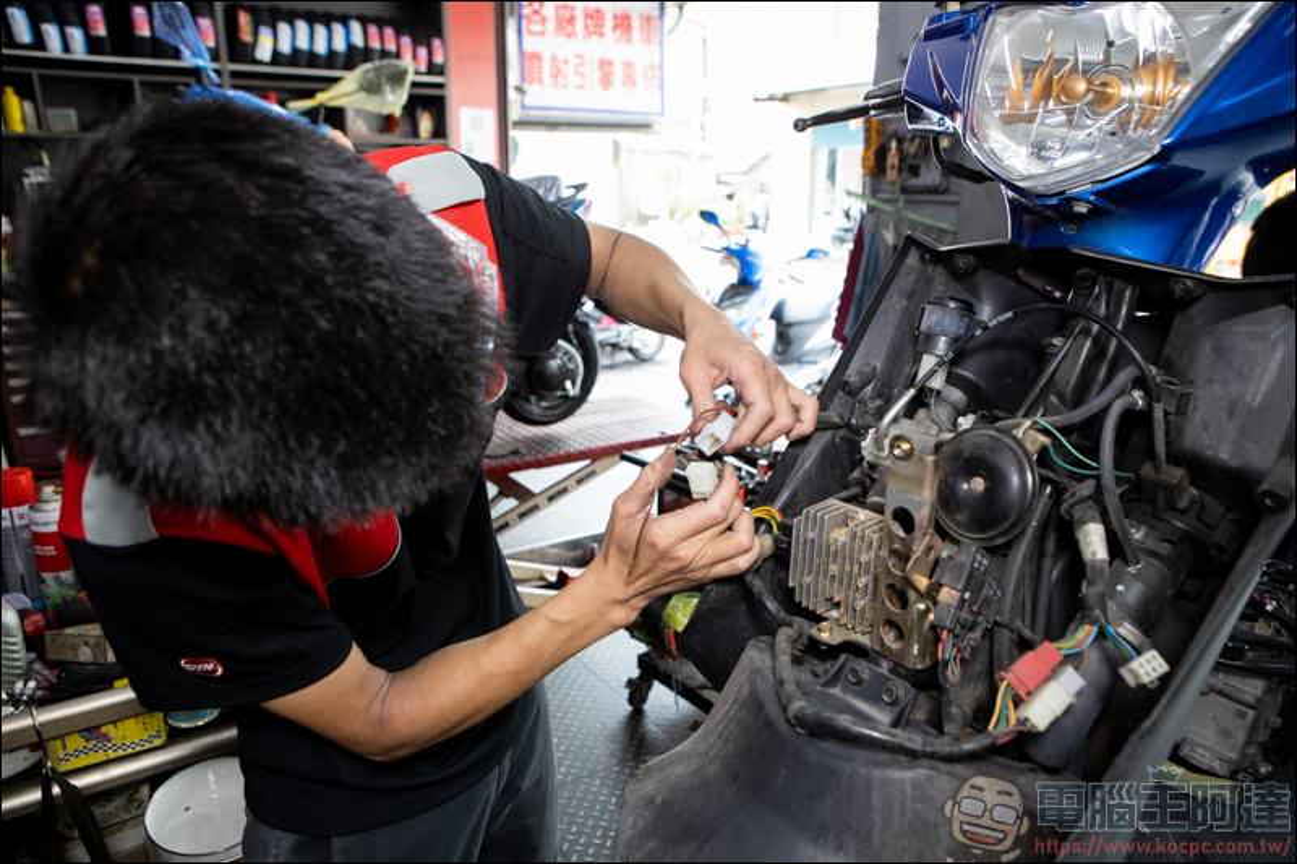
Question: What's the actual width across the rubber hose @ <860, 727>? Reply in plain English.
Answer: Around 1.4 cm, I'd say.

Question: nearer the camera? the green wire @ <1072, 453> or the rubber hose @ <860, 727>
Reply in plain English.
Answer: It looks like the rubber hose is nearer.

